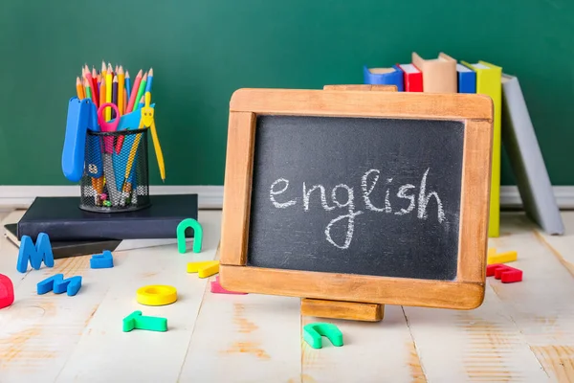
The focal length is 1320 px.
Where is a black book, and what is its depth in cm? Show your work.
Pixel: (88, 244)
Edge pixels: (4, 235), (191, 240)
Size in pixels = √((191 - 4)² + (240 - 235)²) = 187 px
Actual size ≈ 22.2 cm
Depth = focal length × actual size / size in pixels = 1320 × 22.2 / 187 = 156.7 cm
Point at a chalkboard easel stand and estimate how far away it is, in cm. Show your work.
Pixel: (340, 304)
Edge pixels: (342, 318), (364, 84)
Size in pixels = √((364 - 342)² + (318 - 84)²) = 235 px
Actual size ≈ 23.6 cm
Depth = focal length × actual size / size in pixels = 1320 × 23.6 / 235 = 132.6 cm
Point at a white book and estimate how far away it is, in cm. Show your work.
Pixel: (527, 158)
Edge pixels: (502, 74), (550, 233)
Size in pixels = √((550 - 502)² + (233 - 74)²) = 166 px
Actual size ≈ 20.6 cm
Depth = focal length × actual size / size in pixels = 1320 × 20.6 / 166 = 163.8 cm
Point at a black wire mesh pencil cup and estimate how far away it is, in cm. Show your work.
Pixel: (116, 171)
Edge pixels: (108, 212), (123, 130)
Size in pixels = √((123 - 108)² + (212 - 130)²) = 83 px
Actual size ≈ 10.2 cm
Depth = focal length × actual size / size in pixels = 1320 × 10.2 / 83 = 162.2 cm
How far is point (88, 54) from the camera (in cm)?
175.8
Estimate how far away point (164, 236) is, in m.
1.592
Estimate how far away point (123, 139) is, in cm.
161.3
